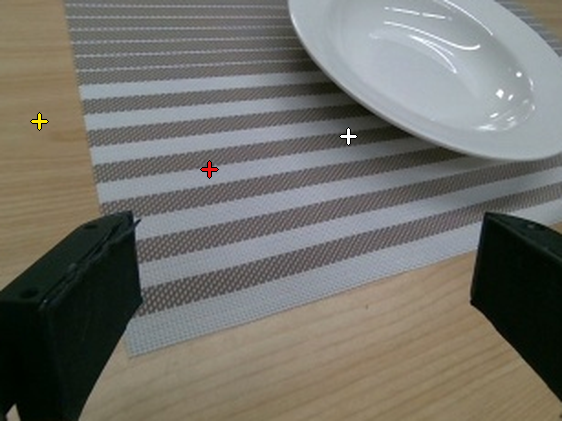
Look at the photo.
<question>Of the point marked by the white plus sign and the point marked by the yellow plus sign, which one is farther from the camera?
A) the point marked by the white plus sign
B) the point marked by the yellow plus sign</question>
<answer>A) the point marked by the white plus sign</answer>
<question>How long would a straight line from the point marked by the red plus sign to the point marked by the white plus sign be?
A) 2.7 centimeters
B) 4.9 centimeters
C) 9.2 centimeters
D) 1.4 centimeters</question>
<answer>C) 9.2 centimeters</answer>
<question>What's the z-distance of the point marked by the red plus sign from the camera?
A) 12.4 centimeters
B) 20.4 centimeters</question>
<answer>B) 20.4 centimeters</answer>
